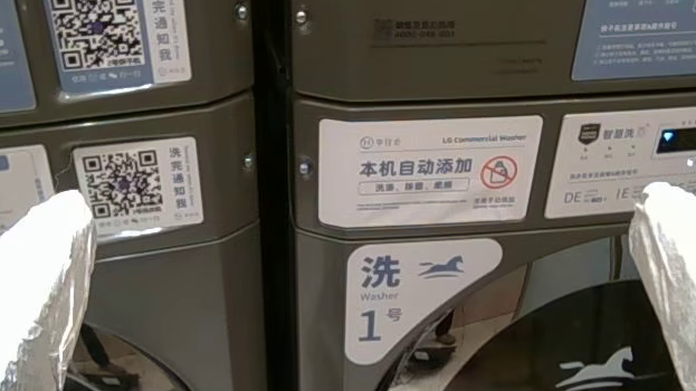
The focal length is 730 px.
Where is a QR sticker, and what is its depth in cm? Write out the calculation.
Location: (92, 10)
Endpoints: (53, 31), (141, 23)
Span in pixels = sqrt((141 - 53)**2 + (31 - 23)**2) = 88 px
Real span ~ 6.4 cm
Depth = focal length * real span / span in pixels = 730 * 6.4 / 88 = 53.1 cm
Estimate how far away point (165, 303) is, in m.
0.69
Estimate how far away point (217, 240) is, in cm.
67.3
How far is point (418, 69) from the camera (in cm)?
58.2
